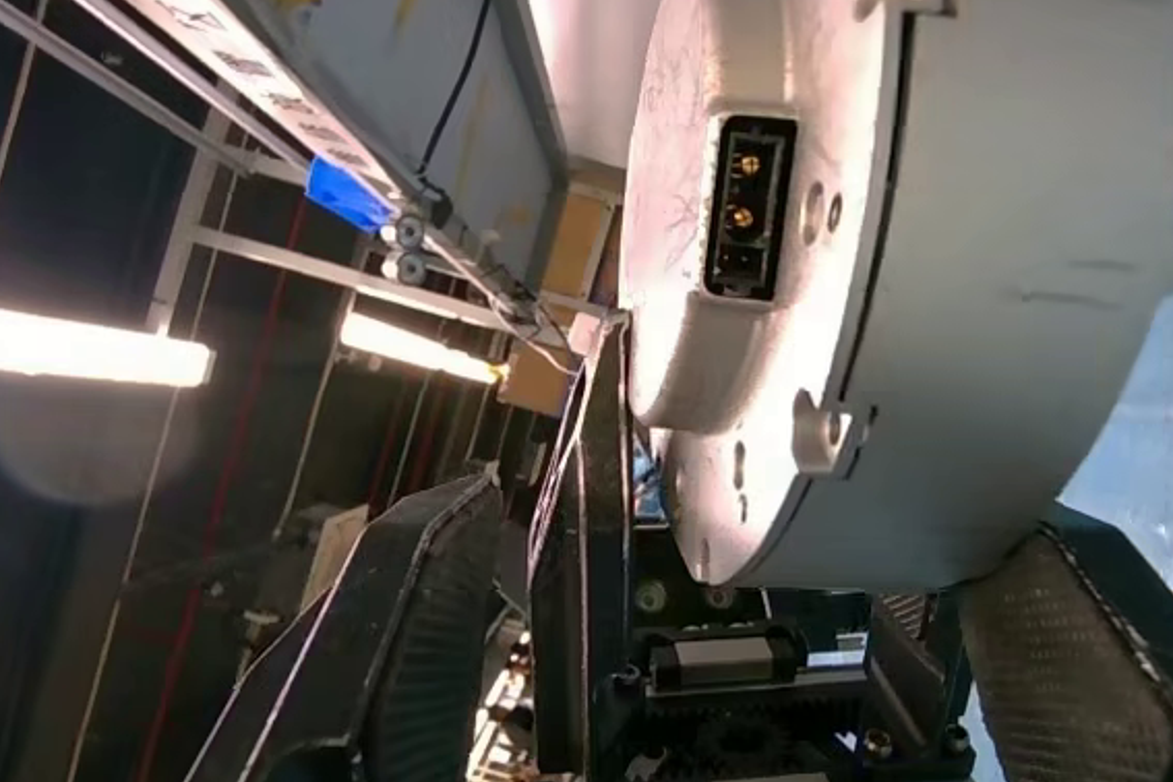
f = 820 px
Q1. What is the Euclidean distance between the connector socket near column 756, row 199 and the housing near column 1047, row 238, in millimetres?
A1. 25 millimetres

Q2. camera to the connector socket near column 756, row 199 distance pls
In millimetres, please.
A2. 74 millimetres

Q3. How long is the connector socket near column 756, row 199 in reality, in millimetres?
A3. 16 millimetres

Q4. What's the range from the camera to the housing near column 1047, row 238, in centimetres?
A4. 6.2 centimetres

